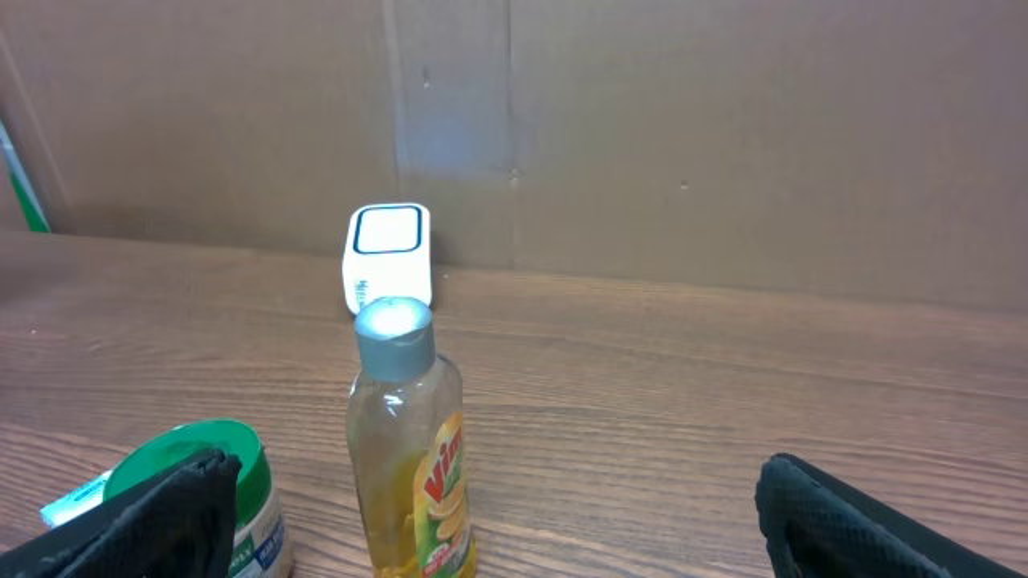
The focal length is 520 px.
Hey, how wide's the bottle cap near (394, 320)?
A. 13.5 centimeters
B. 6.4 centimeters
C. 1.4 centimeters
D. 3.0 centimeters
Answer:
D
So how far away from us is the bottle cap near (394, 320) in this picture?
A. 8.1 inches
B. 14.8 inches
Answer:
A
